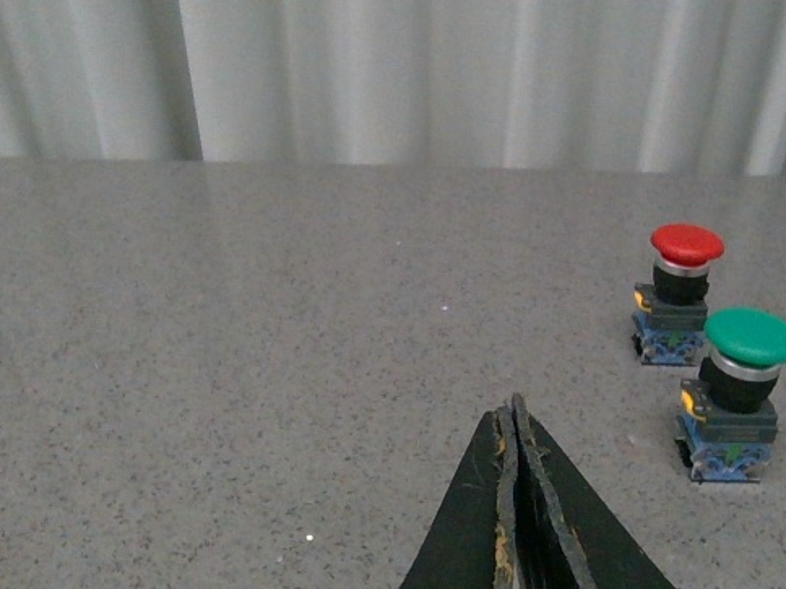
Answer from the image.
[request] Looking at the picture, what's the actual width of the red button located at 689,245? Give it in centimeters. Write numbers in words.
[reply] Three centimetres
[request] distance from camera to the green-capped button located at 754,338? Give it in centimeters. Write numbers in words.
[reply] Twenty-seven centimetres
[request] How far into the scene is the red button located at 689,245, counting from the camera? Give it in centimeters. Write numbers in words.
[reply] Thirty-four centimetres
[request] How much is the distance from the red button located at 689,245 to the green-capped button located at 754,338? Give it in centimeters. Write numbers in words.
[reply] Nine centimetres
